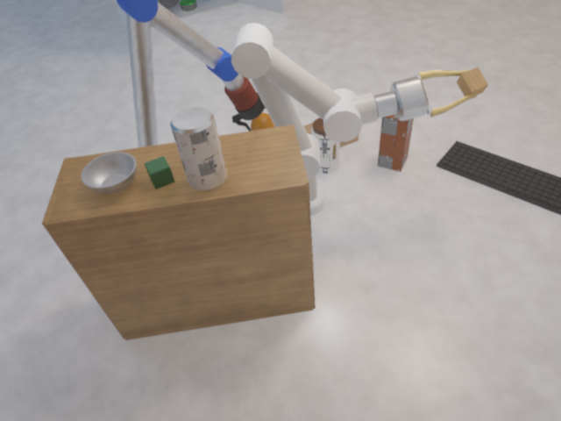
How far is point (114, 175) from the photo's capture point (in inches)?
29.93

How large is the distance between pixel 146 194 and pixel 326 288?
0.487 m

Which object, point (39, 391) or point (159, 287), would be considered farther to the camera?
point (39, 391)

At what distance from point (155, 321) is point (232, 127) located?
30.52 inches

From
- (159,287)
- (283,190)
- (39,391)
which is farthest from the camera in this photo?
(39,391)

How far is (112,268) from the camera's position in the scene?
79.4 centimetres

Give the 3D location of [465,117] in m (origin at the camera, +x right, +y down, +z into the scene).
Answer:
(0.600, -0.301, 1.427)

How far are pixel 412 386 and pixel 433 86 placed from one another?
3.626ft

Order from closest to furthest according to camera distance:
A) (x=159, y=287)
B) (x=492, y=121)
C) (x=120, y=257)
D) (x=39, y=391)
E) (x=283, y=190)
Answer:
(x=283, y=190)
(x=120, y=257)
(x=159, y=287)
(x=39, y=391)
(x=492, y=121)

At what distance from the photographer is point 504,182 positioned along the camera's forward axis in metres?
1.185

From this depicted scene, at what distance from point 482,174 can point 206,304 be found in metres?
0.833

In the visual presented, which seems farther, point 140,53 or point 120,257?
point 140,53

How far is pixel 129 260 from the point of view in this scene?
785 millimetres

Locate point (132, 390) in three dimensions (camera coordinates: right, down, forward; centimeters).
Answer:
(-30.0, 36.5, 89.1)

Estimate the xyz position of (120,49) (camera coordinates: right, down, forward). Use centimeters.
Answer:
(-72.9, -73.3, 200.1)

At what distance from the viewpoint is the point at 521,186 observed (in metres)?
1.171

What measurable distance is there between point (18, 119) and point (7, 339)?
0.984 m

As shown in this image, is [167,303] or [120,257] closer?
[120,257]

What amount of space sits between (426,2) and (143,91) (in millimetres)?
1640

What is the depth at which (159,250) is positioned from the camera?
0.775 metres

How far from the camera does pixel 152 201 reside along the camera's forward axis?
2.340 feet

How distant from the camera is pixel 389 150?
1.239 m

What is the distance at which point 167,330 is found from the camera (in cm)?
96.4
